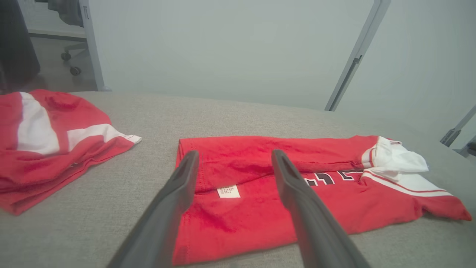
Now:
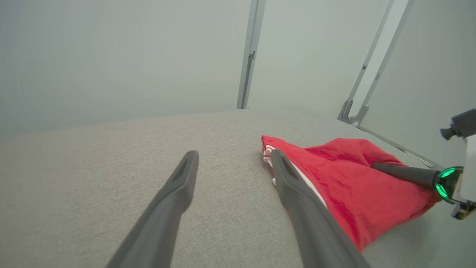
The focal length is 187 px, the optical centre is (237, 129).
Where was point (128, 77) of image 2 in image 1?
[240, 63]
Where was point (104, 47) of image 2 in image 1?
[230, 35]
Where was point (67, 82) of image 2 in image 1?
[196, 60]
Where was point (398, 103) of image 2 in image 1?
out of view
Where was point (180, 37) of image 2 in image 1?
[294, 33]
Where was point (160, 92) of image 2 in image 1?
[261, 80]
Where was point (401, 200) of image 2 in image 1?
out of view
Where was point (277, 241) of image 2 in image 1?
[392, 235]
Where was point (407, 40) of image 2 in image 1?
out of view
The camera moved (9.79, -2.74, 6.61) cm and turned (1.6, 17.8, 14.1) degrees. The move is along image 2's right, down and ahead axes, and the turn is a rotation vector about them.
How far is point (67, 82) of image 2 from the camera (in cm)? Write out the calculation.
In image 1: (196, 60)
Lens distortion: too large to triangulate
Estimated depth ~ 53.3 cm
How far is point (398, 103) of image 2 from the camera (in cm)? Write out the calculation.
In image 1: out of view, so can't triangulate
Estimated depth ~ 113.4 cm
